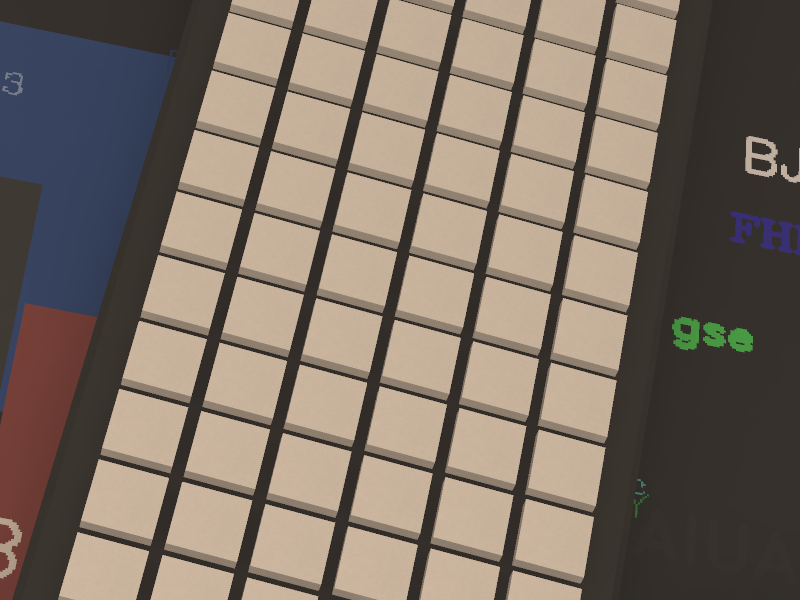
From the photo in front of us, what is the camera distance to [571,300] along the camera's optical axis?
669mm

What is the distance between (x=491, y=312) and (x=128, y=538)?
107 mm

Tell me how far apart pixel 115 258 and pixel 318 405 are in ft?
0.199

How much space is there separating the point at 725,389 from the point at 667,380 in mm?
15

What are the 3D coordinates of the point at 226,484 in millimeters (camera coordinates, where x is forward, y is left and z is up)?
(623, 38, -41)

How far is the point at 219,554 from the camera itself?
612mm

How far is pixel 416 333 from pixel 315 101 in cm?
6.9

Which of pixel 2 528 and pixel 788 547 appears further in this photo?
pixel 788 547

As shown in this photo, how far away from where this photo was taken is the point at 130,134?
690 millimetres

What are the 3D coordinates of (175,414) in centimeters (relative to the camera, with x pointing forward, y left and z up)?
(62.9, 5.0, -2.6)

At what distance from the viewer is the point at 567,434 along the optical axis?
651mm

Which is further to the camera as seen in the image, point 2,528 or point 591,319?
point 591,319

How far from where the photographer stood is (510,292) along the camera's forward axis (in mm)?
666

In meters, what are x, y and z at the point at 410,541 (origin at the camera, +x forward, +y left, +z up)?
(0.627, -0.002, -0.054)

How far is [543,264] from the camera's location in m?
0.673

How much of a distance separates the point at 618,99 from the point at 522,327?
0.251 ft

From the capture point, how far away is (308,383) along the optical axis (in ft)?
2.102

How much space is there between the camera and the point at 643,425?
65.9 cm

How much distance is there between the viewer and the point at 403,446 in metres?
0.637

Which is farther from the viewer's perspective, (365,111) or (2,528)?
(365,111)

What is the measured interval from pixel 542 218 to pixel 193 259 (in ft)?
0.286
